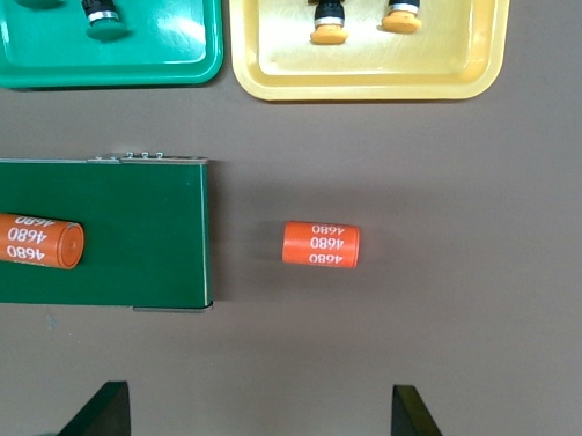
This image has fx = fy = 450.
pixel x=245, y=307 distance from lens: 54.1 cm
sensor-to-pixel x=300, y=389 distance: 56.8 cm
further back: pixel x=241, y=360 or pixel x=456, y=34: pixel x=241, y=360
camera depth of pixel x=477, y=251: 51.5 cm
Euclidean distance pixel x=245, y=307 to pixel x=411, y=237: 21.3 cm
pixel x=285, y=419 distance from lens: 58.0 cm
